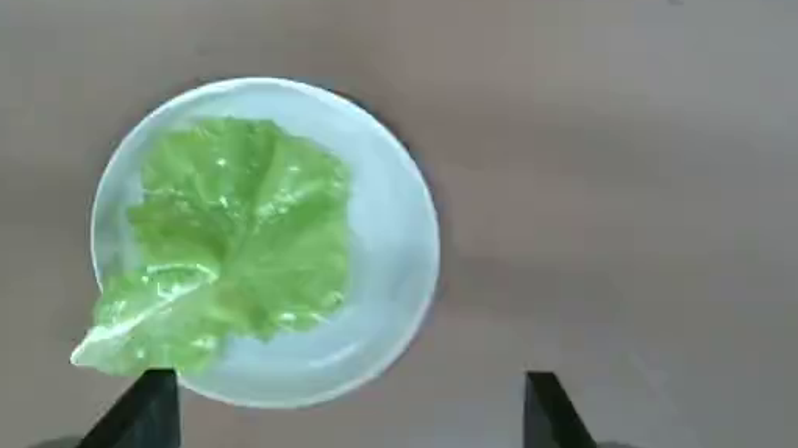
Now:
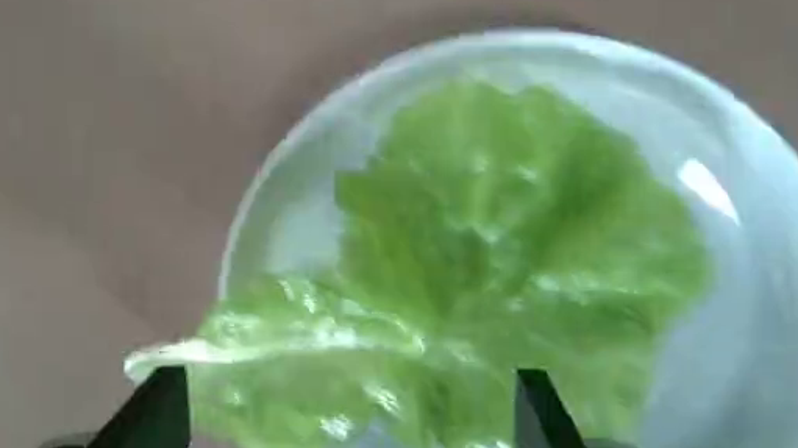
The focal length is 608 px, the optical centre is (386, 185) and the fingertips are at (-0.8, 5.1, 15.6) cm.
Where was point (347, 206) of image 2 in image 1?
[134, 222]
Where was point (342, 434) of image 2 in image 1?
[210, 346]
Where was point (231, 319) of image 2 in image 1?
[110, 306]
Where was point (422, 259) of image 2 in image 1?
[190, 230]
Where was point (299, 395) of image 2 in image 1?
[172, 334]
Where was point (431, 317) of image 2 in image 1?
[211, 256]
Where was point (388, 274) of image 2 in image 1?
[167, 246]
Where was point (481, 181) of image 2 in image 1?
[197, 177]
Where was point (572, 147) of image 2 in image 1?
[236, 138]
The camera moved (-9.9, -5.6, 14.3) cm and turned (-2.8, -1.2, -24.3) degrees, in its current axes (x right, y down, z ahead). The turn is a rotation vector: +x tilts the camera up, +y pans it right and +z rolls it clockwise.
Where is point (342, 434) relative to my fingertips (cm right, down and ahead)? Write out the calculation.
Same point in image 1: (210, 346)
Lens distortion: small
Corrected for the turn = (210, 346) rotated by (2.8, 1.2, 24.3) degrees = (181, 232)
Shift in y = 232 - 434 = -202 px
Pixels from centre = 232 - 185 = 47 px
Depth = (focal length * move down - pixels from centre * move ahead) / shift = (608 * (-5.6) - 47 * 14.3) / (-202) = (-3404.8 - 672.1) / (-202) = -4076.9 / (-202) = 20.2 cm
Right of the camera = (x - centre x) * depth / focal length = (342 - 386) * 20.2 / 608 = -1.5 cm
Down from the camera = (y - centre y) * depth / focal length = (434 - 185) * 20.2 / 608 = 8.3 cm
From the fingertips = (right, down, depth) - fingertips = (-1.5, 8.3, 20.2) - (-0.8, 5.1, 15.6) = (-0.7, 3.2, 4.6) cm
Is that point where the fingertips would close? no
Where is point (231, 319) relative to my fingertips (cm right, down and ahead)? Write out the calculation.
Same point in image 1: (110, 306)
Lens distortion: small
Corrected for the turn = (110, 306) rotated by (2.8, 1.2, 24.3) degrees = (107, 156)
Shift in y = 156 - 319 = -163 px
Pixels from centre = 156 - 185 = -29 px
Depth = (focal length * move down - pixels from centre * move ahead) / shift = (608 * (-5.6) - (-29) * 14.3) / (-163) = (-3404.8 - (-414.7)) / (-163) = -2990.1 / (-163) = 18.3 cm
Right of the camera = (x - centre x) * depth / focal length = (231 - 386) * 18.3 / 608 = -4.7 cm
Down from the camera = (y - centre y) * depth / focal length = (319 - 185) * 18.3 / 608 = 4.0 cm
From the fingertips = (right, down, depth) - fingertips = (-4.7, 4.0, 18.3) - (-0.8, 5.1, 15.6) = (-3.9, -1.1, 2.7) cm
Is that point where the fingertips would close? no
